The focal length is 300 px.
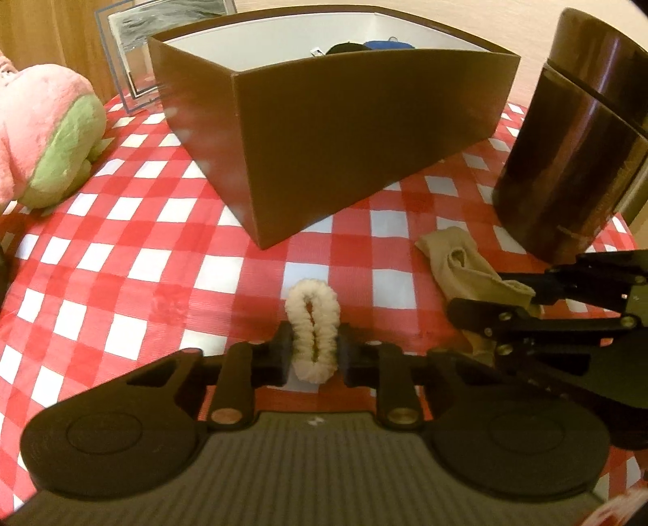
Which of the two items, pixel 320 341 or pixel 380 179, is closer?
pixel 320 341

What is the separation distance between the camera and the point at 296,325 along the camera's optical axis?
0.484 feet

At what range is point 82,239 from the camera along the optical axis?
0.20m

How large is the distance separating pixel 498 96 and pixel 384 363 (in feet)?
1.07

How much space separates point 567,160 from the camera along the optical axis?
0.14 metres

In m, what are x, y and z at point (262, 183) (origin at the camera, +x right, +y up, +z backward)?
(-0.028, 0.039, -0.155)

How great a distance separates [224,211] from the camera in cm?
21.8

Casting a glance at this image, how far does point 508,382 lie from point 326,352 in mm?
88

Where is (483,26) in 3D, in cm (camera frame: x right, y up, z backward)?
(28.0, 38.3, -33.2)

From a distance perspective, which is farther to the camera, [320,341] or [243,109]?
[320,341]

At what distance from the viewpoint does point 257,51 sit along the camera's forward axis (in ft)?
1.00

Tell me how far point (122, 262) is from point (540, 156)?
0.31 meters

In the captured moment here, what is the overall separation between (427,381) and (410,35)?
444 mm

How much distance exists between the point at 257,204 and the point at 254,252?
0.139 ft

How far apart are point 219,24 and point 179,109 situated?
0.14 meters

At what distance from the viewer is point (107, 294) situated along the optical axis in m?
0.17

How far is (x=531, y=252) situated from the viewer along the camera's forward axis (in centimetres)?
20.2

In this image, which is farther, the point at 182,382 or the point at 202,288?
the point at 202,288

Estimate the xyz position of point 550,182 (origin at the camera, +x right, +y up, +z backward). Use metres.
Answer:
(0.167, 0.053, -0.162)

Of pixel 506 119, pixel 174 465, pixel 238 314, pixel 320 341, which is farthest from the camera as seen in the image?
pixel 506 119

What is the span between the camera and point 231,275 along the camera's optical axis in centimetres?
18.5

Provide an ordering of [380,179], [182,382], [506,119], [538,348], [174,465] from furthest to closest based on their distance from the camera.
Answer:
[506,119] > [380,179] > [538,348] > [182,382] > [174,465]

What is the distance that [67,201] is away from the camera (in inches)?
8.77
